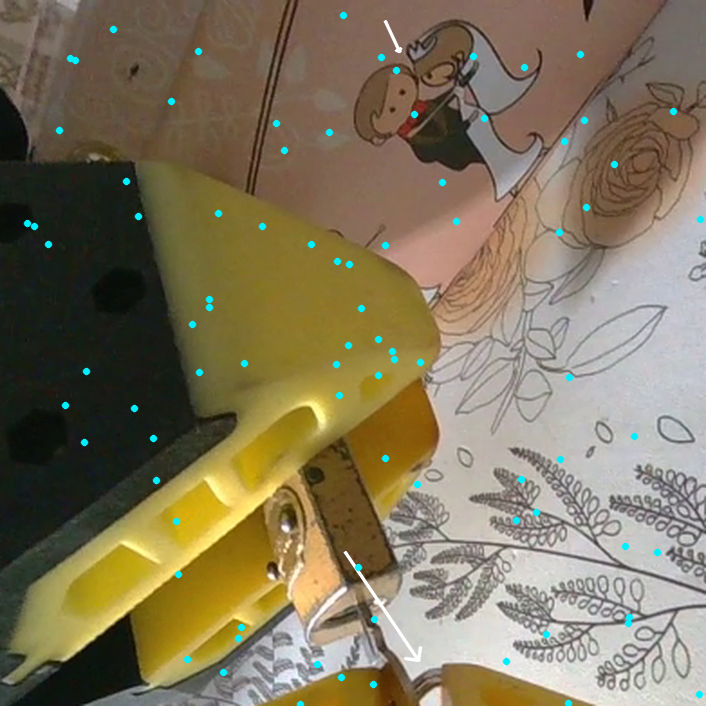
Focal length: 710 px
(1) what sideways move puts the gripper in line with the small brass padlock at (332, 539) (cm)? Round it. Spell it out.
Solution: Left: one centimetre.
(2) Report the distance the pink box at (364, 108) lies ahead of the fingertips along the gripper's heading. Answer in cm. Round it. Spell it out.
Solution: Seven centimetres.
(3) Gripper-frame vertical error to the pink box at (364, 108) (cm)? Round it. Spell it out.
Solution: Up: seven centimetres.
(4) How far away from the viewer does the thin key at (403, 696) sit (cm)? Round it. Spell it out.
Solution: Nine centimetres.
